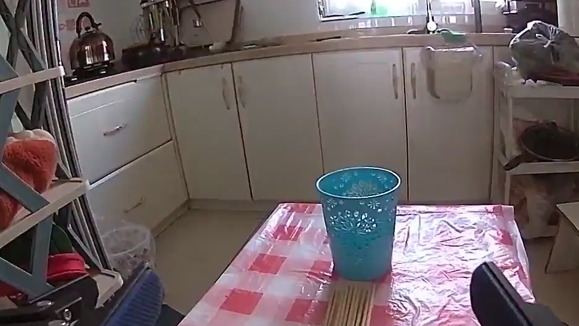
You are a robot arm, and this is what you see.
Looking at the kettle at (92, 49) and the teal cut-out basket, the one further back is the kettle.
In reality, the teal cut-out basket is 10.6 centimeters wide.
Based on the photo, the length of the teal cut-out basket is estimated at 19.1 centimeters.
